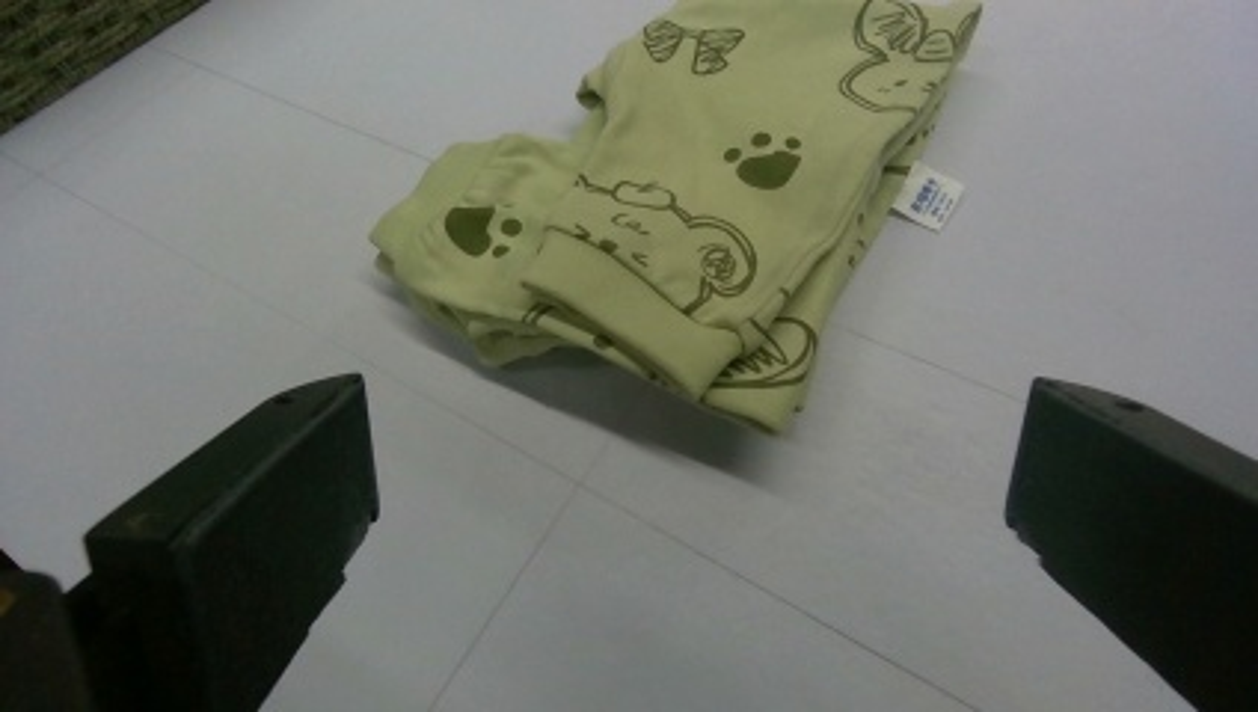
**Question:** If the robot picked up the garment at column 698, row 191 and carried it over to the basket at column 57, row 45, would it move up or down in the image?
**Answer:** up

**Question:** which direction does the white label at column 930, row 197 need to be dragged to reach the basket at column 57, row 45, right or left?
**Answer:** left

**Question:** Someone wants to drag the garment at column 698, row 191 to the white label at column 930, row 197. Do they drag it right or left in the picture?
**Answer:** right

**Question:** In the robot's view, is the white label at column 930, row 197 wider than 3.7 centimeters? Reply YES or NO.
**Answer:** NO

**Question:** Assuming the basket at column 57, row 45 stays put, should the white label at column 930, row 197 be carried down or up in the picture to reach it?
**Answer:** up

